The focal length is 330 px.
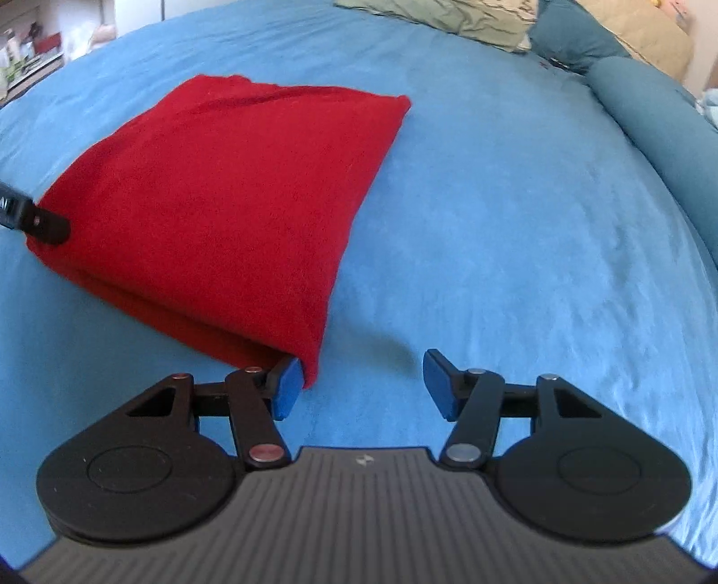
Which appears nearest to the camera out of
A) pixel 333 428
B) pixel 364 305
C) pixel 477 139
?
pixel 333 428

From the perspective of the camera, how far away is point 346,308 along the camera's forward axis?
17.0cm

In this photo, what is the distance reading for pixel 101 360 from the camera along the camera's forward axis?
0.12 metres

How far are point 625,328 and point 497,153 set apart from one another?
0.23 meters

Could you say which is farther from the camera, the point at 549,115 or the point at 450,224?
the point at 549,115

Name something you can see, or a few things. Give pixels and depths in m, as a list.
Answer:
- olive cloth (449, 20): 0.794 m

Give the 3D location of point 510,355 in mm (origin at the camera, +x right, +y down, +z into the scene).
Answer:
(80, 40, 172)

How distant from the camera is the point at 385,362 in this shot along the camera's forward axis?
156 millimetres

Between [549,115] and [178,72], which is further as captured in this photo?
[549,115]

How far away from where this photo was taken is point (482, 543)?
3.6 cm

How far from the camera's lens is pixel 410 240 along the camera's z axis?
0.21m

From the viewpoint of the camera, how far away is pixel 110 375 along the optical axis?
11.9 cm

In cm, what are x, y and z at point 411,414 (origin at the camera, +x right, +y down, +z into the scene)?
(2.0, 5.9, 14.2)

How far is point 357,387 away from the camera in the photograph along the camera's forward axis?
14.6cm

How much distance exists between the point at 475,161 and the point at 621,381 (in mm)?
245

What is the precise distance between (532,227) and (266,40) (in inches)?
23.30

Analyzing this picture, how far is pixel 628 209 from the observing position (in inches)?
13.63

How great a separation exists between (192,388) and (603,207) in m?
0.44
